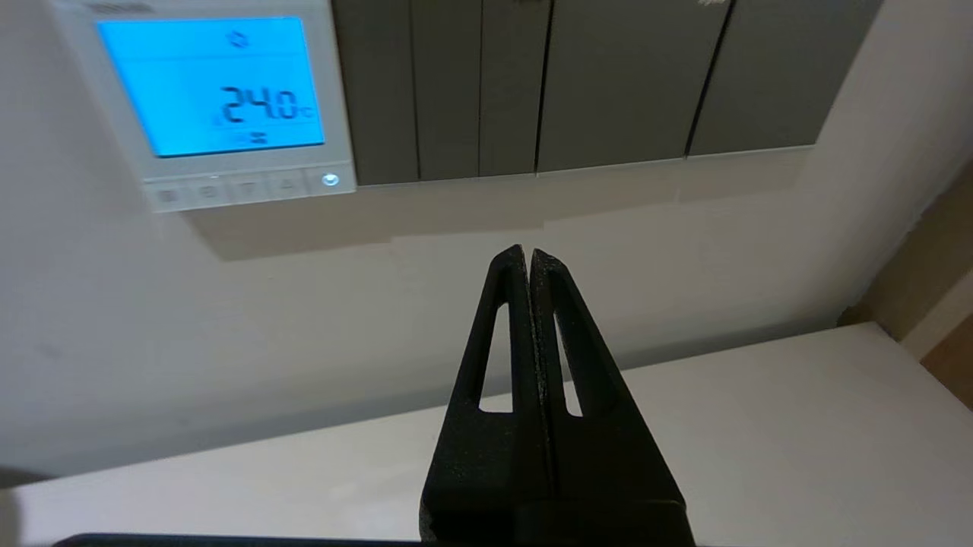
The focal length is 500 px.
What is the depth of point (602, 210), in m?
0.295
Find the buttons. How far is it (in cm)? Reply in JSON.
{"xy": [247, 187], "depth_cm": 21.2}
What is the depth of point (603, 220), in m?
0.301
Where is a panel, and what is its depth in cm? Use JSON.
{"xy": [342, 99], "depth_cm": 19.9}
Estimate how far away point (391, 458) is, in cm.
31.5
